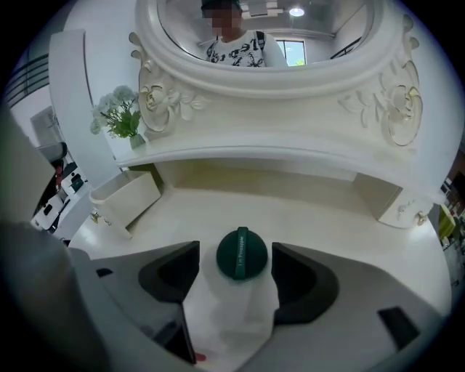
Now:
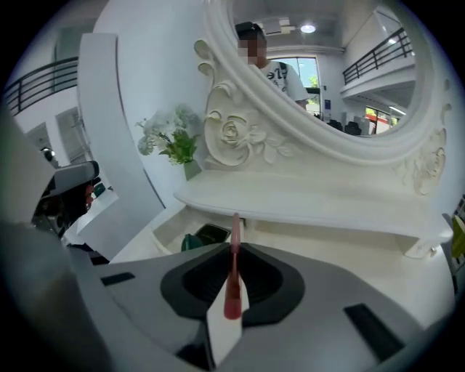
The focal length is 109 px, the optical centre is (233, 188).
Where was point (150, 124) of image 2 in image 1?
[96, 108]
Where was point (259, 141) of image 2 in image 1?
[174, 101]
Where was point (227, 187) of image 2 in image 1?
[149, 147]
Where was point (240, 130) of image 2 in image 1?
[157, 95]
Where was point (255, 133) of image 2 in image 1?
[171, 95]
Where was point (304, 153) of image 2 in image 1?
[214, 102]
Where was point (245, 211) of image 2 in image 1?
[143, 158]
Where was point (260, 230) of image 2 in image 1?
[182, 187]
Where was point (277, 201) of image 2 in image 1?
[172, 146]
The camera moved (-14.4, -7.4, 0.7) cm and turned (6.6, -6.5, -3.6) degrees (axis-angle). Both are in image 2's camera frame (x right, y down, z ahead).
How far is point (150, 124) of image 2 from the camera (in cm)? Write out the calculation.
In image 1: (96, 108)
Lens distortion: too large to triangulate
Depth ≈ 17.3 cm
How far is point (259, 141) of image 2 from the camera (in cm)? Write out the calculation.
In image 1: (174, 101)
Lens distortion: too large to triangulate
Depth ≈ 21.3 cm
